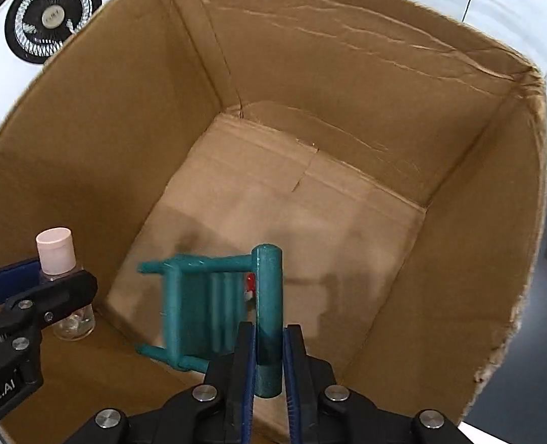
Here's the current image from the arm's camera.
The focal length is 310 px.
**Question:** Tell me the distance from the camera to pixel (165, 269). (in inches) Roughly is fine. Digits only.
**Answer:** 6

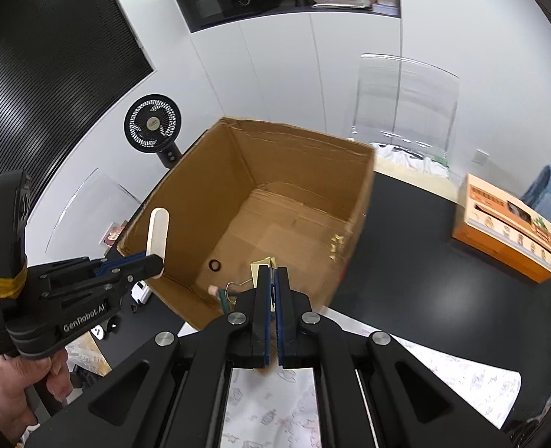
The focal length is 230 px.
**Question:** Tell me the distance from the camera to pixel (317, 107). (in inches) Roughly is fine. Digits only.
**Answer:** 48

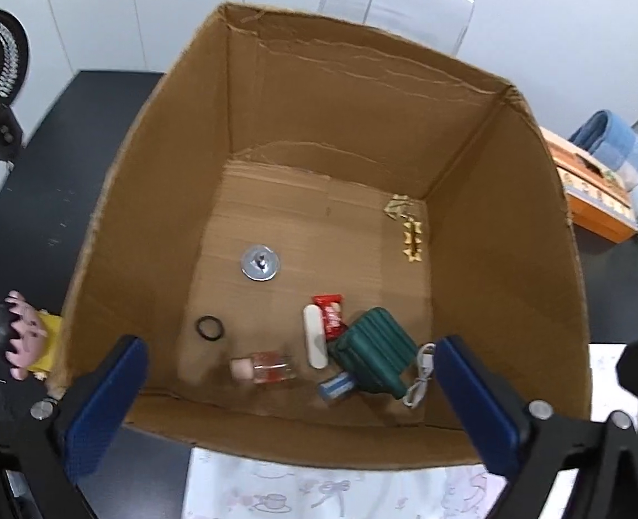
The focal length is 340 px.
**Question:** Tell me the distance from the camera to pixel (378, 508). (in inches) Roughly is fine. Digits only.
**Answer:** 11

